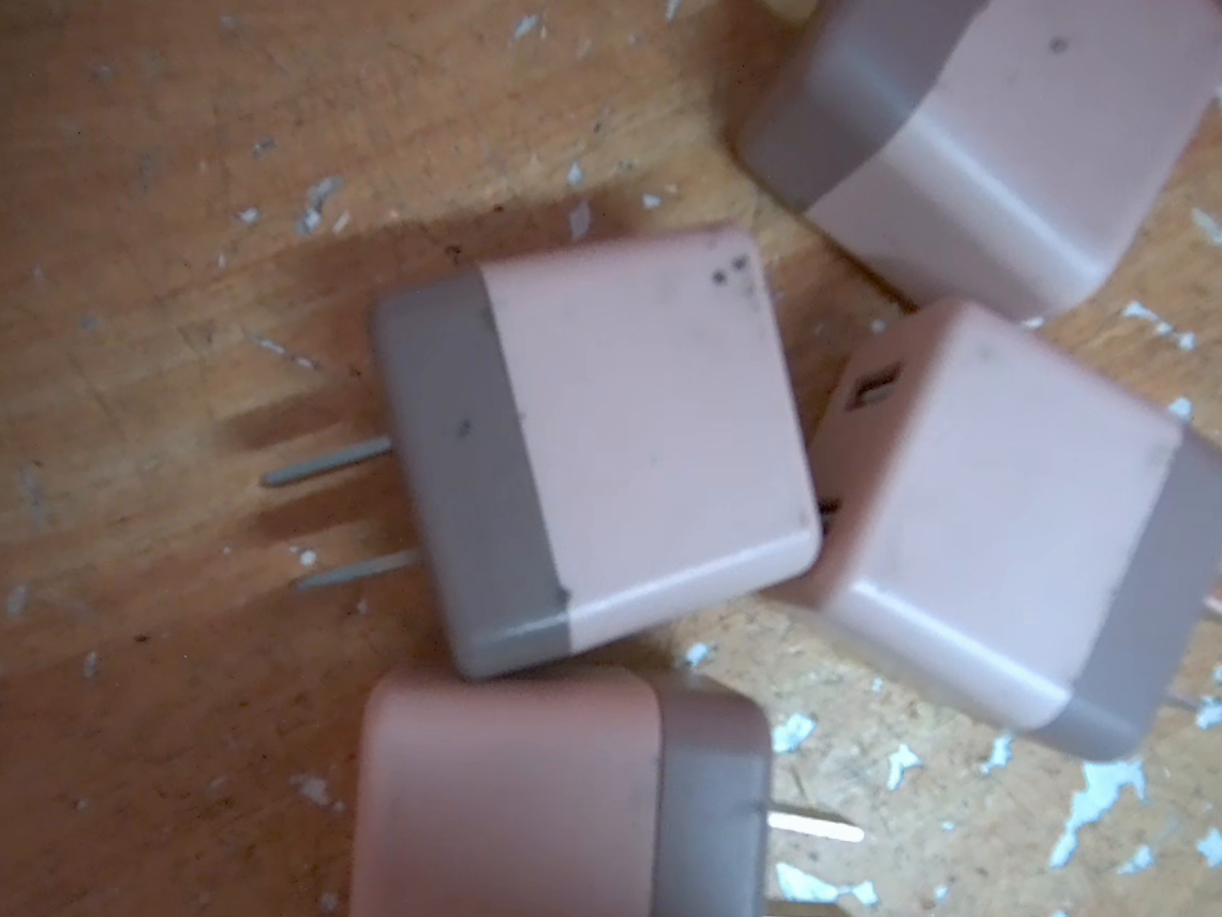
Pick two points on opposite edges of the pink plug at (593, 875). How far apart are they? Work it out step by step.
Actual size ≈ 4.5 cm
Endpoints: (353, 867), (761, 881)
Apparent size = √((761 − 353)² + (881 − 867)²) = 408 px
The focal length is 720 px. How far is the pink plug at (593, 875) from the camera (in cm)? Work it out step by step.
Distance = focal length × actual size / apparent size = 720 × 4.5 / 408 = 7.9 cm
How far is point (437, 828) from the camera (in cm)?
7.8
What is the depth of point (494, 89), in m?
0.100
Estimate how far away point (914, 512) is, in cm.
8.4
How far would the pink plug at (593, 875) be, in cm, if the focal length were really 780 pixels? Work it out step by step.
Distance = focal length × actual size / apparent size = 780 × 4.5 / 408 = 8.6 cm
